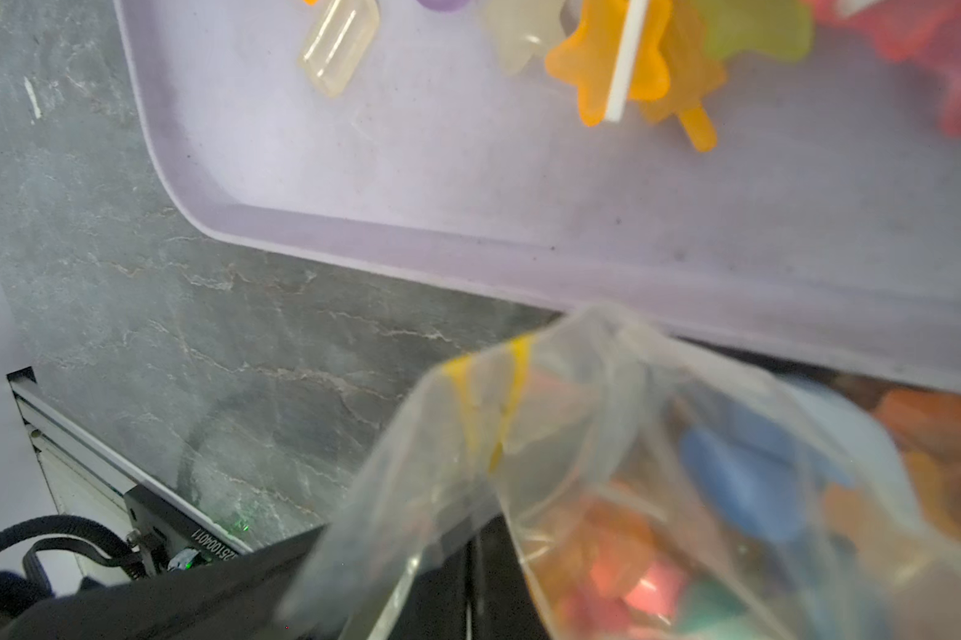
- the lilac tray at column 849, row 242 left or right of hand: right
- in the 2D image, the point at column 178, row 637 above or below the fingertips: below
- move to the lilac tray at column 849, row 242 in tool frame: 2.7 inches right, then 2.3 inches up, then 0.3 inches forward
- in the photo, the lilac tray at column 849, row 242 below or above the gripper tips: above
